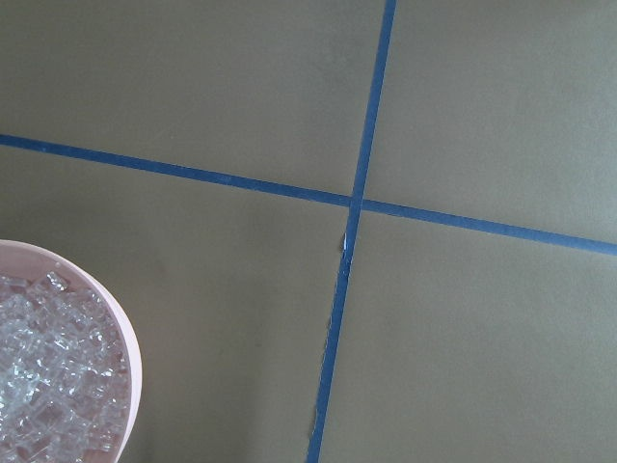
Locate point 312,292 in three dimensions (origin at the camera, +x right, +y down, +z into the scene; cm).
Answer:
(0.4, 5.6, 39.7)

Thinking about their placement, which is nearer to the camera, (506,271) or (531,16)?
(506,271)

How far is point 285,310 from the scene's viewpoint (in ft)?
1.29

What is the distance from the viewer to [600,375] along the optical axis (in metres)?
0.39

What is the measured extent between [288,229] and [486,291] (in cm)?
18.7

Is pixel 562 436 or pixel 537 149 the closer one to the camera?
pixel 562 436

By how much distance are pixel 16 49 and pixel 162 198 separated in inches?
8.08

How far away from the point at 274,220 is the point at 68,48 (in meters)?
0.26

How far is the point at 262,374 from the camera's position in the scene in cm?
38.5

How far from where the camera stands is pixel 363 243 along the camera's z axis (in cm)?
40.5

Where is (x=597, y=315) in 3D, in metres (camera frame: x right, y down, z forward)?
(0.261, 0.078, 0.401)

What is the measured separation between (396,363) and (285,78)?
11.10 inches

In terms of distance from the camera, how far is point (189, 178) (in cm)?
40.9

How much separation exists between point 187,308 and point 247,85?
0.21 m

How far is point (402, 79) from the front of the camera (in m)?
0.43

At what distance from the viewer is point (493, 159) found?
0.42m

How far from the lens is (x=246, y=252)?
0.40 metres

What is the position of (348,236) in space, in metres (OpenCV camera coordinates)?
(0.036, 0.006, 0.405)

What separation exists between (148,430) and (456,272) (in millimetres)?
301

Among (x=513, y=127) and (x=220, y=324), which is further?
(x=513, y=127)

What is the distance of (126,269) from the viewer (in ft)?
1.30
